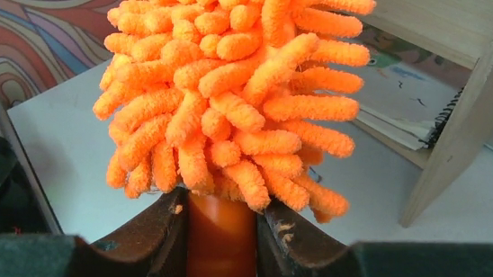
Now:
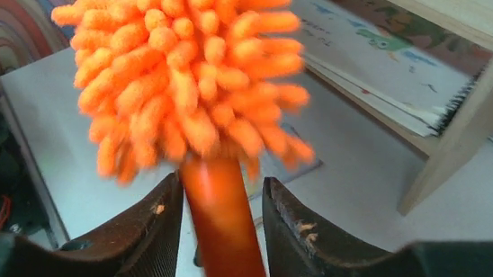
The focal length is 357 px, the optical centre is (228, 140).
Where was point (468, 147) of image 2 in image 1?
[461, 157]
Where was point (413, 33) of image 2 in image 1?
[400, 49]
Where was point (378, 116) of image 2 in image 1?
[371, 132]
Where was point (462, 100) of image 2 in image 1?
[450, 112]
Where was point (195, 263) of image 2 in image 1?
out of view
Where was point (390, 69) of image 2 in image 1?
[380, 86]
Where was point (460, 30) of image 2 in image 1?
[438, 49]
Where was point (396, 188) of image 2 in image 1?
[395, 200]
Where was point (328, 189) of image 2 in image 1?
hidden
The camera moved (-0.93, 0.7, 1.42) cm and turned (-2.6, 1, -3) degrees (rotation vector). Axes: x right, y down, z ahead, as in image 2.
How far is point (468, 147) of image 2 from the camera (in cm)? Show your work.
Same point in image 1: (461, 157)
Lens distortion: small
With the camera's turn undone = (461, 157) rotated by (2.6, -1, 3) degrees = (451, 153)
Shift in x = 451 − 468 = -17 px
Pixels from centre = 451 − 228 = 223 px
Depth = (focal length × move right − pixels from centre × move ahead) ÷ shift = (357 × (-0.93) − 223 × 1.42) ÷ (-17) = (-332.01 − 316.66) ÷ (-17) = -648.67 ÷ (-17) = 38.2 cm
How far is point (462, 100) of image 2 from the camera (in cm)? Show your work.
Same point in image 1: (450, 112)
Lens distortion: small
With the camera's turn undone = (450, 112) rotated by (2.6, -1, 3) degrees = (444, 107)
Shift in x = 444 − 462 = -18 px
Pixels from centre = 444 − 228 = 216 px
Depth = (focal length × move right − pixels from centre × move ahead) ÷ shift = (357 × (-0.93) − 216 × 1.42) ÷ (-18) = (-332.01 − 306.72) ÷ (-18) = -638.73 ÷ (-18) = 35.5 cm
